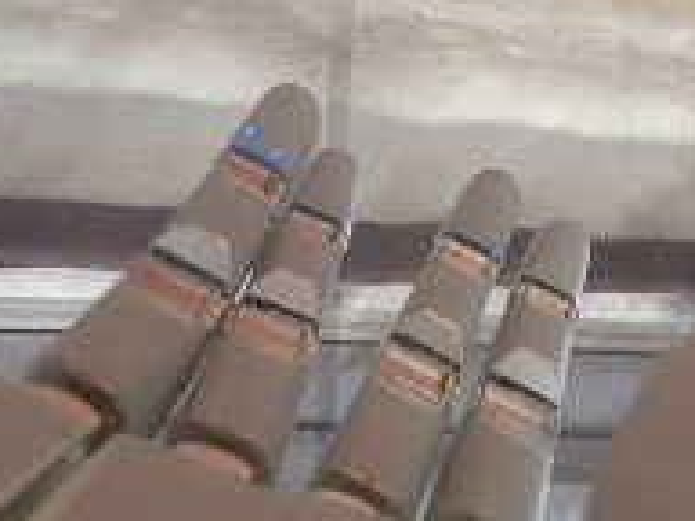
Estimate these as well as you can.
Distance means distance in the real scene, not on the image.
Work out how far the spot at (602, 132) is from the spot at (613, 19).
6.4 centimeters
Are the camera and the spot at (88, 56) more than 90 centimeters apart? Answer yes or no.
no
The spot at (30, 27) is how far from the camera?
45.2 centimeters
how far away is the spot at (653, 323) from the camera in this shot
49.4 centimeters
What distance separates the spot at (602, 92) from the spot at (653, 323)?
13.7 centimeters
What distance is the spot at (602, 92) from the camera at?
49.7 centimeters
